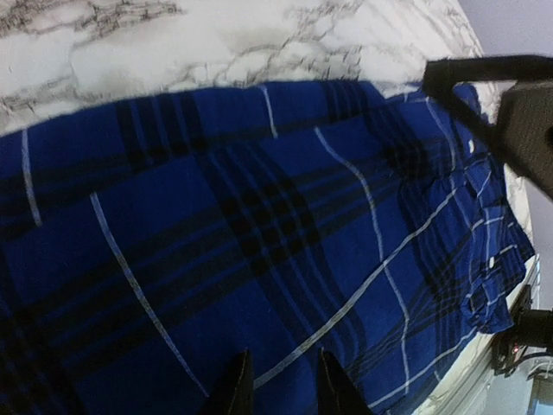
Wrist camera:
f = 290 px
### As seen in the photo, which lies farther from the camera: the point at 393,396 or the point at 152,28?
The point at 393,396.

### Which one's further back, the point at 358,95 or the point at 497,67?
The point at 358,95.

### What is the distance between the point at 258,362 and the point at 198,231, measured point to point? Roughly is fine.
Approx. 6 cm.

### Taking depth into account, what's the distance between the point at 358,95 and the point at 393,396? Roughly is fine.
Approx. 22 cm.

### Find the distance between the point at 258,362 and the camera. Roughly is fine.
Approx. 11 cm.

### How far is the point at 210,319 from where the picture was taken? Roughly is fine.
Approx. 11 cm.

### what depth is the point at 198,231 at
Roughly is fine.
Approx. 11 cm.

